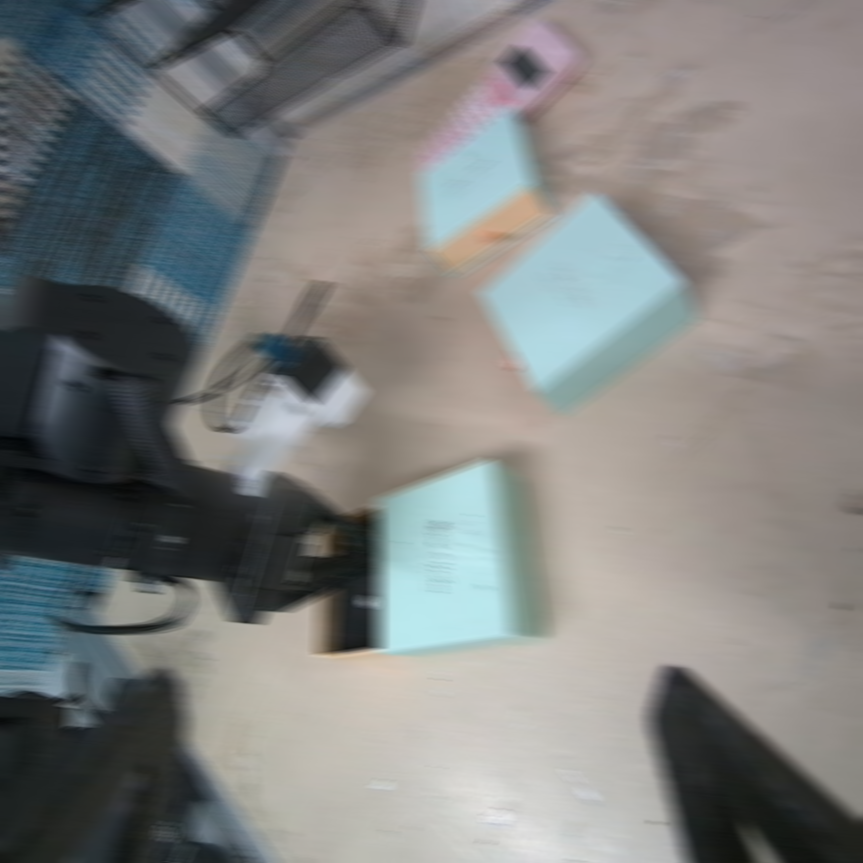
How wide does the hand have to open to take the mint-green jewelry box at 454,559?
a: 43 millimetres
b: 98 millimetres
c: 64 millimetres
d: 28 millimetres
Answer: b: 98 millimetres
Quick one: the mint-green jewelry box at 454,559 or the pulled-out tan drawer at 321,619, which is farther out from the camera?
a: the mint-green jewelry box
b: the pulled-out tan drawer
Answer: b: the pulled-out tan drawer
